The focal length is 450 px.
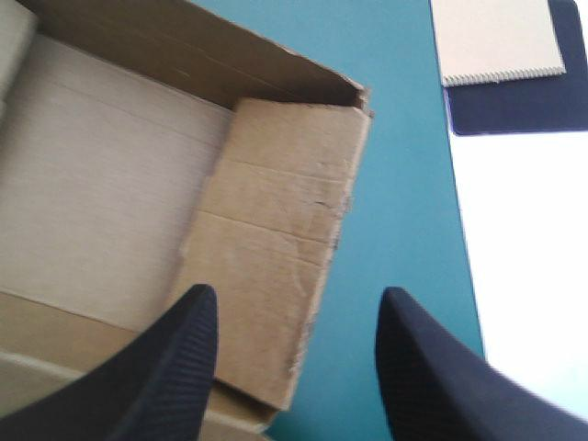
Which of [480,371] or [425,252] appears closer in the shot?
[480,371]

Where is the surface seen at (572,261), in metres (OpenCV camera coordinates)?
(0.252, 0.056, 0.413)

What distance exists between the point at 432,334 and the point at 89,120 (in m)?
0.311

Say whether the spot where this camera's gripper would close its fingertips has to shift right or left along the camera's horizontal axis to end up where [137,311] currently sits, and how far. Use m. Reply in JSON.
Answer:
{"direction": "left", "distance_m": 0.111}

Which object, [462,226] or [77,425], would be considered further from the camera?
[462,226]

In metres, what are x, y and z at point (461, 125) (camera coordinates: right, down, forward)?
(0.151, -0.066, 0.408)

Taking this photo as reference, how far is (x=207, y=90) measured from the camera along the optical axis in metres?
0.341

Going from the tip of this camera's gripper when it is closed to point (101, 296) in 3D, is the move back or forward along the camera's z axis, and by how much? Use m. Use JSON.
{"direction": "forward", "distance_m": 0.197}

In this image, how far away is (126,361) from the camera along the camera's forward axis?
0.081 m

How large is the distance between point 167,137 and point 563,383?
0.391 meters

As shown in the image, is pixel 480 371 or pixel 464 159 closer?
pixel 480 371

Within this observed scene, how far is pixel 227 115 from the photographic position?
359 millimetres

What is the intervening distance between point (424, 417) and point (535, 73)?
0.434 metres

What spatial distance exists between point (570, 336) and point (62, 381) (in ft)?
1.310

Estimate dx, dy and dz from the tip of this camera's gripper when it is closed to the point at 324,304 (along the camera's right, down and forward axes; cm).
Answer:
(2.3, 5.1, 23.4)

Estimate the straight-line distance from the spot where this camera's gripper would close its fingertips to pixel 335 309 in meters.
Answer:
0.244

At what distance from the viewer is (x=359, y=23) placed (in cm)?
39.5

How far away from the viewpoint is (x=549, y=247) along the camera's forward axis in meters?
0.411

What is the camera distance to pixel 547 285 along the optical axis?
405 mm

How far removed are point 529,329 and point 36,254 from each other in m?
0.395

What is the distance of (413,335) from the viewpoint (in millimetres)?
93

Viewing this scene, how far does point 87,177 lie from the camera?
329 millimetres

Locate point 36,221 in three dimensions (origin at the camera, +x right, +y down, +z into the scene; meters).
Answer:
(-0.178, 0.016, 0.318)

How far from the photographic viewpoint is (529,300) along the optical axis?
1.308 ft

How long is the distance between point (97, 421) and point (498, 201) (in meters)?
0.403
